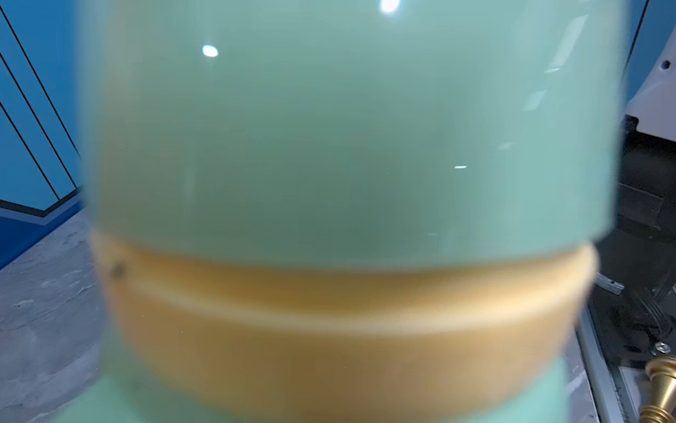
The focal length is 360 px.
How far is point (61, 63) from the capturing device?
59.9 cm

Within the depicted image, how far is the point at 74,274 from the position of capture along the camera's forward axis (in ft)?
1.502

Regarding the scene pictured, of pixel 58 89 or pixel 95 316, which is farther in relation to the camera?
pixel 58 89

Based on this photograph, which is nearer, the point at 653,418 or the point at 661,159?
the point at 653,418

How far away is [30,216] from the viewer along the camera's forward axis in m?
0.554

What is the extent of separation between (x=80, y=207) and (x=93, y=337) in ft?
1.194

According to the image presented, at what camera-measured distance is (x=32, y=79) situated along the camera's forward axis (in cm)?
55.5

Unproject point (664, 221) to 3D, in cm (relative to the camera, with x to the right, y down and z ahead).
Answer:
(24.7, 0.9, 28.7)

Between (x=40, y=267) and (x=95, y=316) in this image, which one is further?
(x=40, y=267)

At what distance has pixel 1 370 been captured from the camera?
13.41 inches

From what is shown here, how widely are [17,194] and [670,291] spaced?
83.0 centimetres

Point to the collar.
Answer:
(341, 351)

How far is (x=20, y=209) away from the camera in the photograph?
1.774 feet

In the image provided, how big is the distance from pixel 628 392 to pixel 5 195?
778mm

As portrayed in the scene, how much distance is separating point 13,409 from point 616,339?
21.18 inches

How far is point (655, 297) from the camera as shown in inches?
12.96

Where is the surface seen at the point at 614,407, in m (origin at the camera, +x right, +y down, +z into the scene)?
(0.210, 0.140, 0.275)

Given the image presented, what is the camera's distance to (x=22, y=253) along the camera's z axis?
539mm
